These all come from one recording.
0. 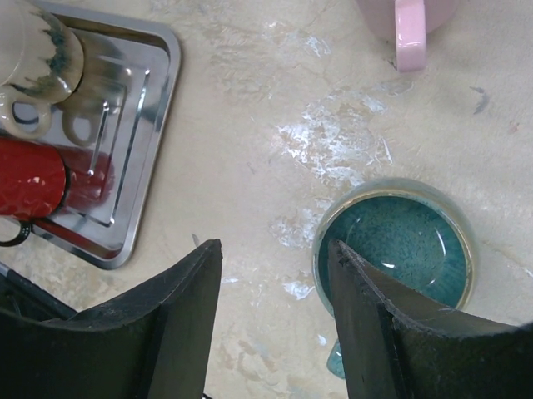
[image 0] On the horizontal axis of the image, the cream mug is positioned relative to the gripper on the left.
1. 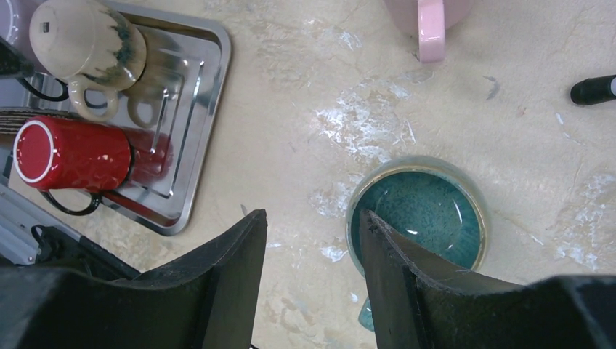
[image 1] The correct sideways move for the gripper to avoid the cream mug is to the right.
